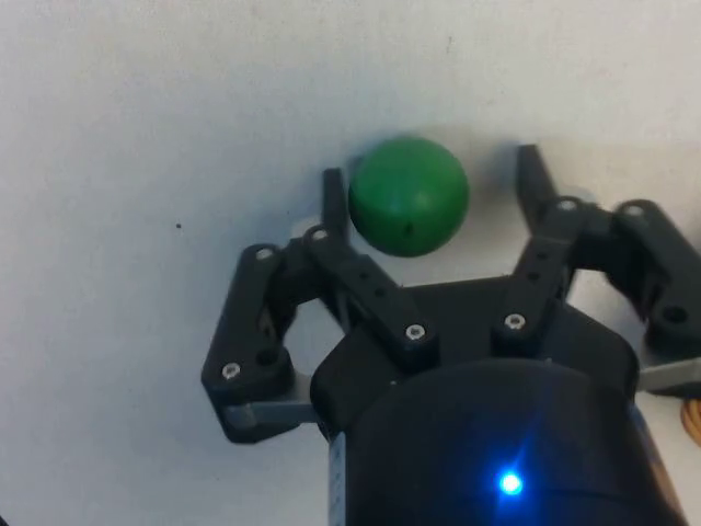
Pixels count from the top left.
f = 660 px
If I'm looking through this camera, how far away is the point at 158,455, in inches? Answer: The camera is 15.3 inches from the point at 158,455.
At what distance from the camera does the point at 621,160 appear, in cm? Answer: Somewhere near 25.7 centimeters.
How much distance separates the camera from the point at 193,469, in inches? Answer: Maybe 15.6 inches.
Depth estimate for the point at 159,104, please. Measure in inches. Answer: It's roughly 9.6 inches from the lens.
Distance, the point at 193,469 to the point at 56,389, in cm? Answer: Looks like 9.5 centimeters.
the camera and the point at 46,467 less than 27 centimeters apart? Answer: no
